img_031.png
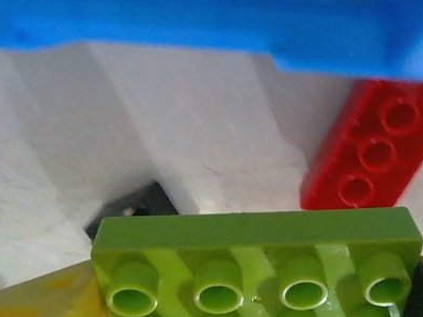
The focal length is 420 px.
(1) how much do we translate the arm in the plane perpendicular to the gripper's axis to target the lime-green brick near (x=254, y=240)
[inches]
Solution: Left: 0.1 in, up: 0.7 in.
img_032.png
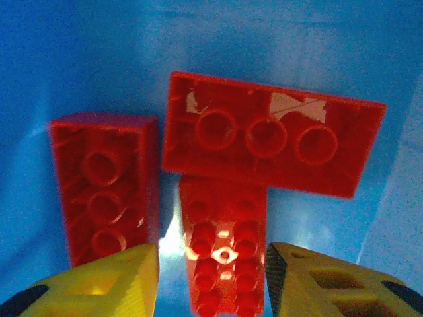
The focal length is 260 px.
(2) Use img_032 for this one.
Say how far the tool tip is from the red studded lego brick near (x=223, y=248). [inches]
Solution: 0.3 in.
